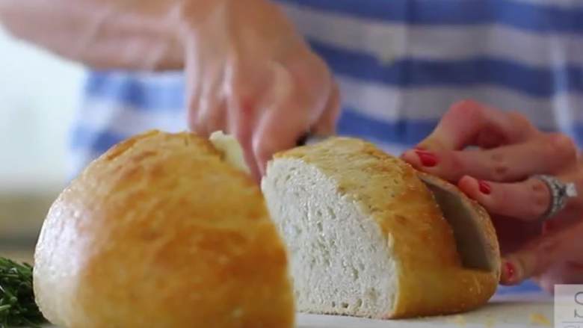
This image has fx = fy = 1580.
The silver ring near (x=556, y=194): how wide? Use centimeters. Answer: Best guess: 2.1 centimeters.
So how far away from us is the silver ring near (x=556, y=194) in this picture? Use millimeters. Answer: About 919 millimeters from the camera.
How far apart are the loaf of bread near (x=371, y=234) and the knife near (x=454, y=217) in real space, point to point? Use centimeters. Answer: About 6.4 centimeters.
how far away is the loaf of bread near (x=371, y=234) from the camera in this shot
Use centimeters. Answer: That's 80.1 centimeters.
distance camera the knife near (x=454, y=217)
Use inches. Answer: I'd say 33.3 inches.
